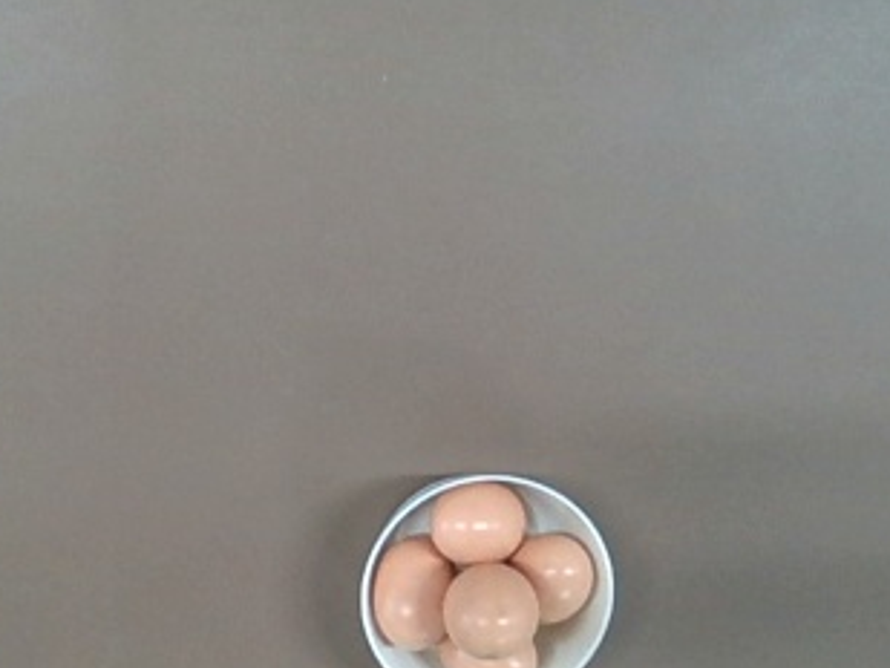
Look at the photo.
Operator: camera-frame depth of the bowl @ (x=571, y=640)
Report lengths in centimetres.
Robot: Estimated at 53.5 cm.
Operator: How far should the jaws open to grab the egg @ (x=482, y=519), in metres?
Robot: Just about 0.045 m.
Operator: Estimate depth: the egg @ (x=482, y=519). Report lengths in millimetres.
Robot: The depth is 513 mm.
